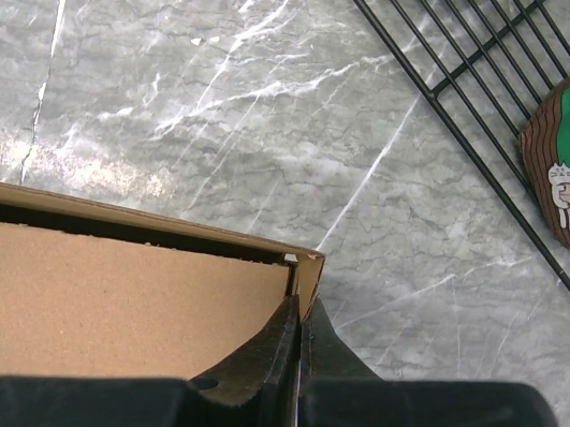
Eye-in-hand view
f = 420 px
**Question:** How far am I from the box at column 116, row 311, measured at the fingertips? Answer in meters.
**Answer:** roughly 0.062 m

